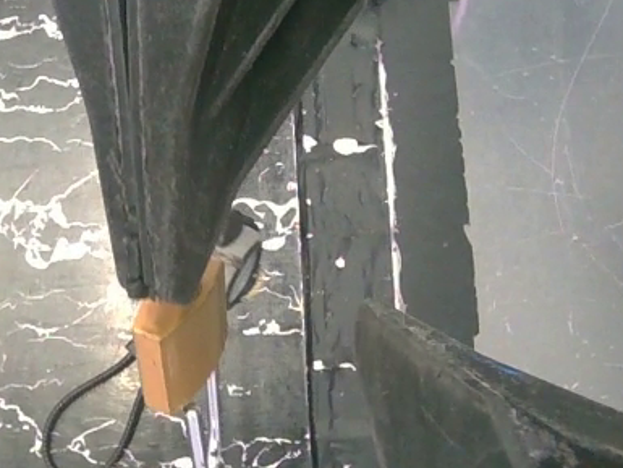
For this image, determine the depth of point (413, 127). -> 563 mm.
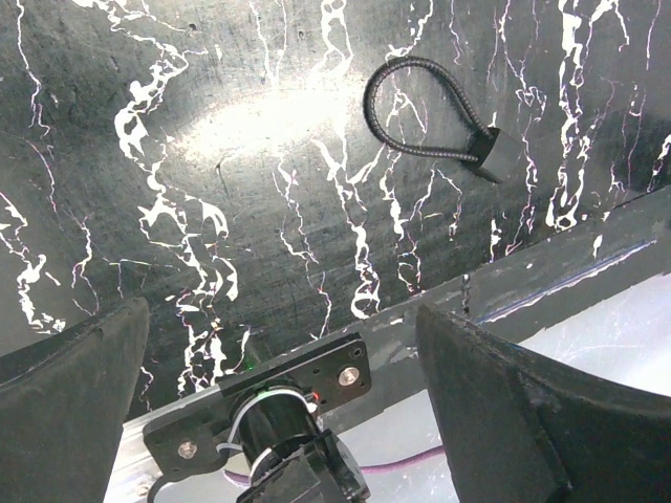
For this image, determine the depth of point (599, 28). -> 370 mm.
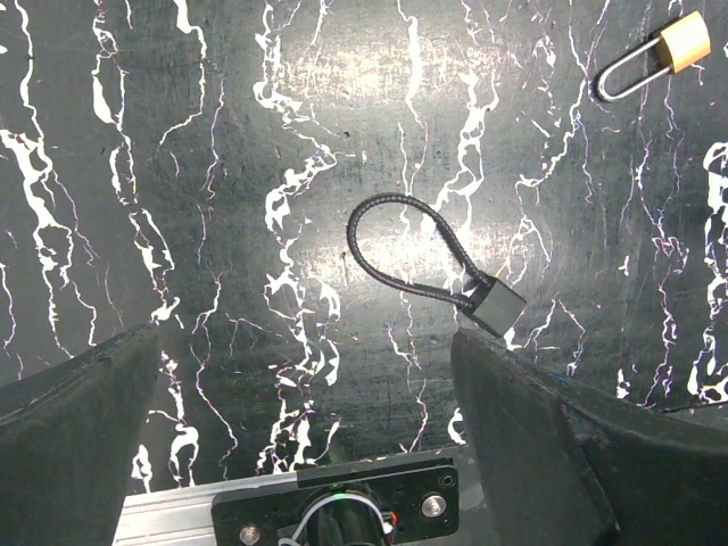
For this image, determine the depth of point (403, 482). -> 404 mm.
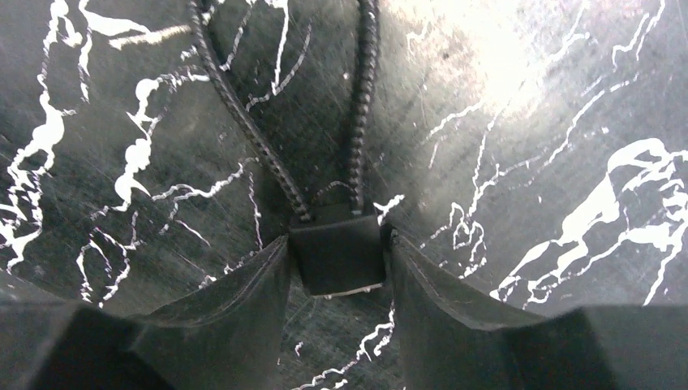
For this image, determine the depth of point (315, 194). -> 143 mm.
